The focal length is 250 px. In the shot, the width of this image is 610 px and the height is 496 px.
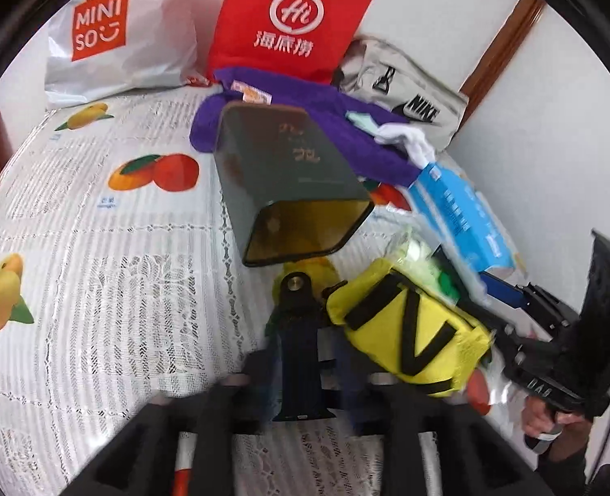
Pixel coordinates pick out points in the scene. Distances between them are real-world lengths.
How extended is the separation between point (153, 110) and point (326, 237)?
26.8 centimetres

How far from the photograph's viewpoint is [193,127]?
7.82 inches

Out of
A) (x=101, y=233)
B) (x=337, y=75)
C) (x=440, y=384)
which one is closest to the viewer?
(x=440, y=384)

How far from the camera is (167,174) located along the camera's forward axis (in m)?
0.185

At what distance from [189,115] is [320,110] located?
20.7cm

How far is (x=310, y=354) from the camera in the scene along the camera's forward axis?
110 mm

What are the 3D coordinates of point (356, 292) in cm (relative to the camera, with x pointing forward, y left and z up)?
(14.6, -3.1, -2.7)

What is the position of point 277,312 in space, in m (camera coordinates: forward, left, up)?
(0.146, 0.017, -0.038)

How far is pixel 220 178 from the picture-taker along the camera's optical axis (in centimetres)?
18.9

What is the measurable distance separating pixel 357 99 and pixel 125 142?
378 millimetres

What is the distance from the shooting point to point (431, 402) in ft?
0.203

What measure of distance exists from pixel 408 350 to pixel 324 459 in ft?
0.265

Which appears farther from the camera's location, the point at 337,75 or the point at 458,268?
the point at 337,75

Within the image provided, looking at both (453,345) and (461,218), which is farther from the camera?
(461,218)

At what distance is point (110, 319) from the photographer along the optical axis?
4.25 inches

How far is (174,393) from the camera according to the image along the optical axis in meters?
0.101

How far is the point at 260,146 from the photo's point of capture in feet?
0.469

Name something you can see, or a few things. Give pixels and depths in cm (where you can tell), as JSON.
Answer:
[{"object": "fruit-print tablecloth", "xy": [88, 250]}, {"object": "dark navy watch strap", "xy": [297, 344], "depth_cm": 11.4}]
